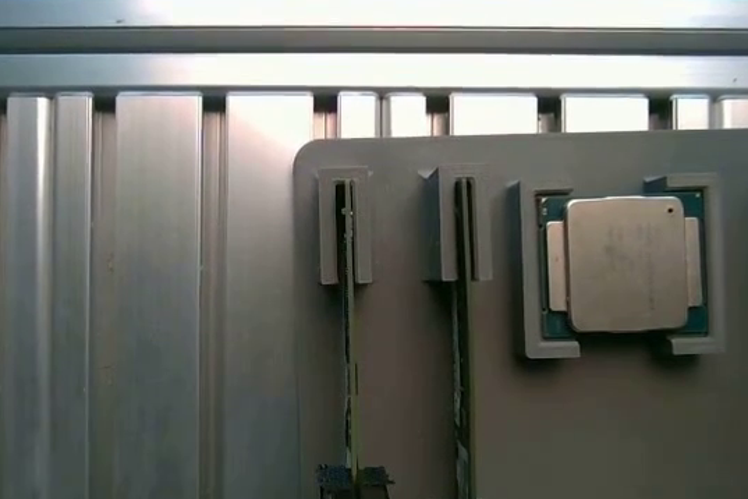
Hooking the square silver processor and towing it rightward across the picture would take it which way, toward the centre or away from the centre? -> Away from the centre
Rotating the image by a half turn, which half holds the square silver processor, right or left? -> Left
